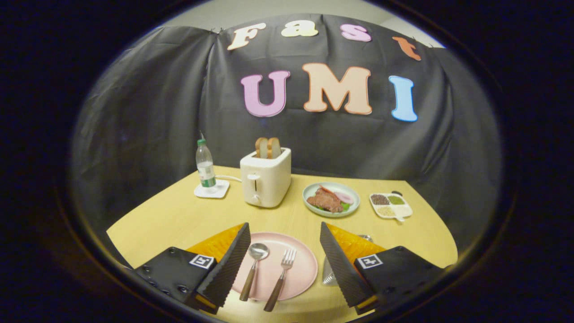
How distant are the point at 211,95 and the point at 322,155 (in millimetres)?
825

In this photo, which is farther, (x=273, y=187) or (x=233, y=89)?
(x=233, y=89)

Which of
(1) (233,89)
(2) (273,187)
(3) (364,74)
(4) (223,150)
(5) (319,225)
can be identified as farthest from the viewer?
(4) (223,150)

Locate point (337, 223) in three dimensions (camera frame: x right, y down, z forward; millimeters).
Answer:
(138, 190, 387)

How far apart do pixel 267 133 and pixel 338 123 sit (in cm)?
38.1

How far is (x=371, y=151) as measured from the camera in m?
0.685

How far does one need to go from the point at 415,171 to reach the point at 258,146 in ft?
2.862

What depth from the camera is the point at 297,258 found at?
0.265 m

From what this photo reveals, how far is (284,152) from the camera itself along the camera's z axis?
0.530 meters

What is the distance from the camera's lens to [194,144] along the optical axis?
33.95 inches

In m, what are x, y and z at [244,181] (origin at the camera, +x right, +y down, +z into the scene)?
(-0.141, 0.049, 0.441)

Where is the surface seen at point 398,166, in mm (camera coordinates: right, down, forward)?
(604, -7, 657)

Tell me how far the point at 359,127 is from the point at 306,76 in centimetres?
40.3

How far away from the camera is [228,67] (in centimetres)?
65.9

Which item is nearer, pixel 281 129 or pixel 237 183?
pixel 237 183

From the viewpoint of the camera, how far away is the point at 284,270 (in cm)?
23.4

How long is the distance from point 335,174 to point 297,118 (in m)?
0.402

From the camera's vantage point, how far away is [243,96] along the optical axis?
0.723 m

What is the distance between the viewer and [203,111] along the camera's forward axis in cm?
80.7

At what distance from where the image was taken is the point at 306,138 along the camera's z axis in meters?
0.745

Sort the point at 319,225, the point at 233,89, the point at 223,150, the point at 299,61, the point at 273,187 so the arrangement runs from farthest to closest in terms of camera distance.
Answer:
the point at 223,150
the point at 233,89
the point at 299,61
the point at 273,187
the point at 319,225

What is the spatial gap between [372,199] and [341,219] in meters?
0.162

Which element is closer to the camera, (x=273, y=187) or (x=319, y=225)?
(x=319, y=225)
